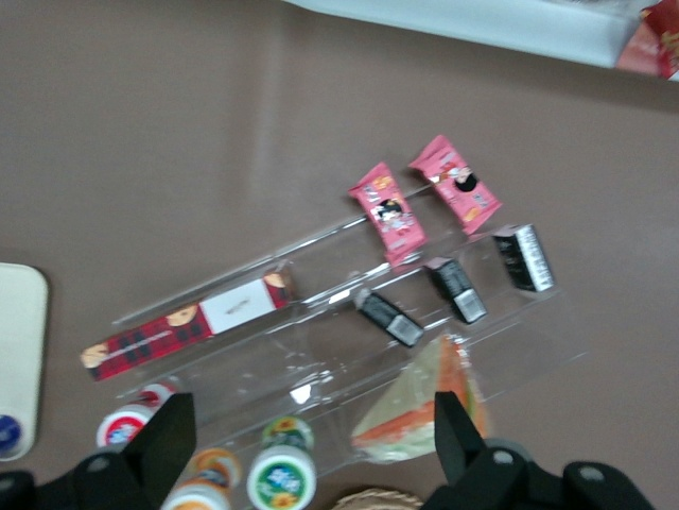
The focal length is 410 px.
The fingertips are 421 mm off the table.
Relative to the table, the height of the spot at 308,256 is 0 mm.
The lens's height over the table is 575 mm.
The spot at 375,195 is 66 mm above the table.
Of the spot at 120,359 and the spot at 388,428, the spot at 120,359 is lower.
